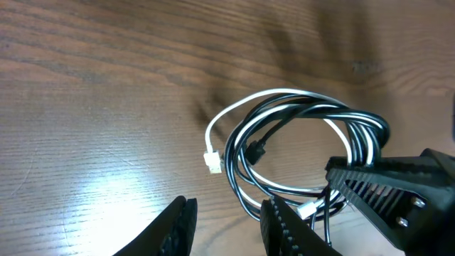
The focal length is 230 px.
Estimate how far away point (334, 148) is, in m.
0.402
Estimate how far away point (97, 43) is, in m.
0.216
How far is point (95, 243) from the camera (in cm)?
24.6
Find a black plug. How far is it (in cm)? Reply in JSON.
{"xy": [254, 152], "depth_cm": 20.1}
